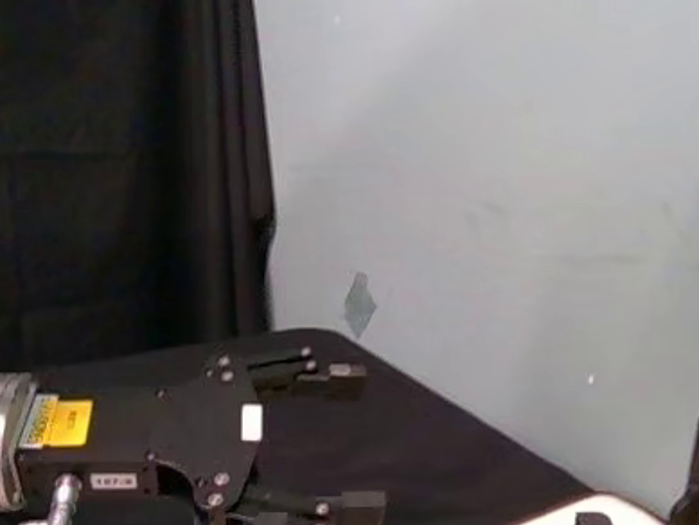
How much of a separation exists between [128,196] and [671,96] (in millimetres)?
647

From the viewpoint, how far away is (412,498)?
1.581ft

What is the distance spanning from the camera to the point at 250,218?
907mm

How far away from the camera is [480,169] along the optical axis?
1.894ft

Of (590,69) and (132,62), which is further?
(132,62)

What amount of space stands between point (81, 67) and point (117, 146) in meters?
0.09

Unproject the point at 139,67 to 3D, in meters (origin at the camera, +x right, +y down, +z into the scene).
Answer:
(-0.243, -0.226, 0.857)

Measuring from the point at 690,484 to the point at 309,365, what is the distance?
186mm

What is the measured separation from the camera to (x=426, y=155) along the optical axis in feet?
2.10

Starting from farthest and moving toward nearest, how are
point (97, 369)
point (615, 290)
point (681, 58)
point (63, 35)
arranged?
point (63, 35) → point (97, 369) → point (615, 290) → point (681, 58)

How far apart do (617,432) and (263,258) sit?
568mm

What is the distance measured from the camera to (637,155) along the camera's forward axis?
44.6 centimetres

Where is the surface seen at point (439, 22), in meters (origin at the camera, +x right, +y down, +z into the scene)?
(0.076, -0.200, 0.602)

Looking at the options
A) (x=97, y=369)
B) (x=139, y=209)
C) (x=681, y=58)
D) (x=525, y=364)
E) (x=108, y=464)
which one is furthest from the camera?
(x=139, y=209)

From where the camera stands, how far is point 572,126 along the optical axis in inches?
19.30

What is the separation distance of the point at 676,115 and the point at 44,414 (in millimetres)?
378

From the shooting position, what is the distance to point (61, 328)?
0.86 m

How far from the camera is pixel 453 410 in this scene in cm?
61.8

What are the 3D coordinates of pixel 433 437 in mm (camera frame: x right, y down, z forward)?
(69, 144, 569)

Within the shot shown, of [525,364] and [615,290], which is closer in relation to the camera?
[615,290]

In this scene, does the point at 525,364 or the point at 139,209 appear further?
the point at 139,209

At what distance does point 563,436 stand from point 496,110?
256 millimetres

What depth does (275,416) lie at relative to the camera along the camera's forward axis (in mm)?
609
